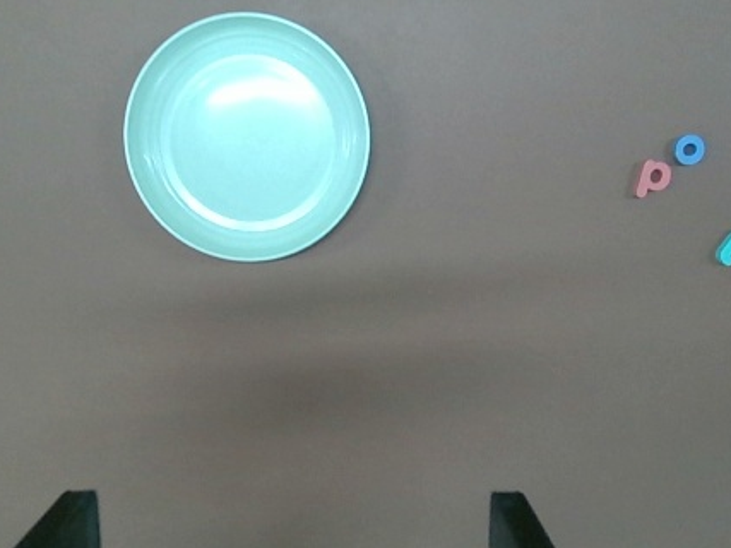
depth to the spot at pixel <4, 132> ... 0.539 m
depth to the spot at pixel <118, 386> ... 0.587 m
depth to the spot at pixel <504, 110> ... 0.552 m
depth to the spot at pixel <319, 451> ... 0.606 m
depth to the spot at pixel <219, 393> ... 0.591 m
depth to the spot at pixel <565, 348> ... 0.595 m
